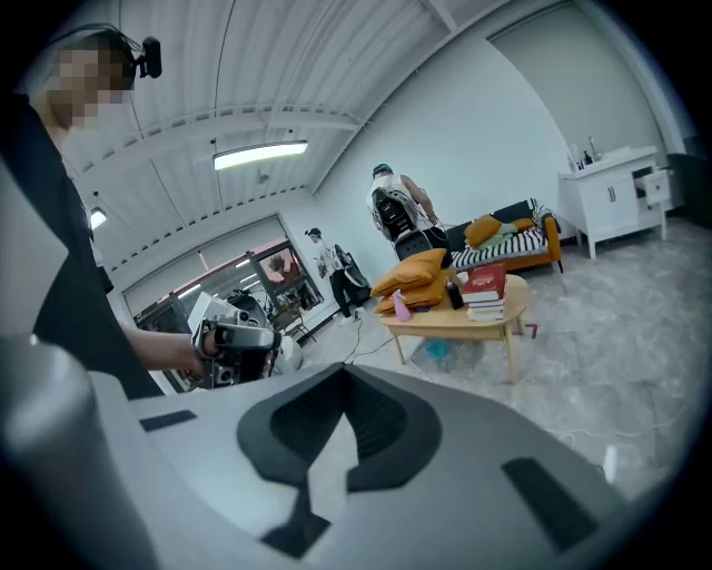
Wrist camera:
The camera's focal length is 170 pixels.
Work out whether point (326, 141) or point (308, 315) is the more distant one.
point (308, 315)
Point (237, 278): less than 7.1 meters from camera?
yep
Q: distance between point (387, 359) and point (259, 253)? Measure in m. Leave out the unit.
3.02
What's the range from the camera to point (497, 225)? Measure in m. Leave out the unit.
1.26
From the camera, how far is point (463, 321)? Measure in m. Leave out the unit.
0.73
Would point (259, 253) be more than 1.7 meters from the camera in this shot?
yep
